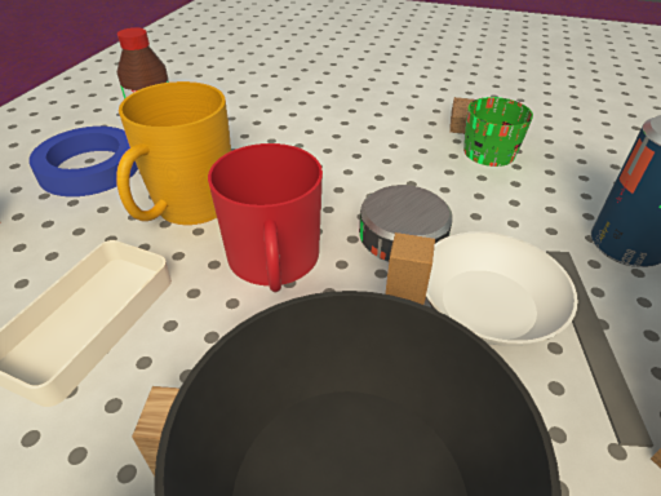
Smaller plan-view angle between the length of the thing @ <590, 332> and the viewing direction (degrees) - 3 degrees
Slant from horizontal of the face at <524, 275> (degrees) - 45 degrees
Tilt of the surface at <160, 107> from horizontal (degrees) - 89 degrees
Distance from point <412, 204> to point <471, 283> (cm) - 9.1 cm
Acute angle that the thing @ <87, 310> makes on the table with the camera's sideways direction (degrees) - 67 degrees
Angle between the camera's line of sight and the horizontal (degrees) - 42 degrees
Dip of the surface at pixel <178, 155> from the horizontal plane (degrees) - 88 degrees
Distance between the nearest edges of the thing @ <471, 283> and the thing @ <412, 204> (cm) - 0.7 cm
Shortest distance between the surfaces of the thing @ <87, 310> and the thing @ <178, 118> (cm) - 2.4 cm
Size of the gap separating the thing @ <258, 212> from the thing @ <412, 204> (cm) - 3.9 cm
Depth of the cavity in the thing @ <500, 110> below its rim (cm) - 4.6 cm
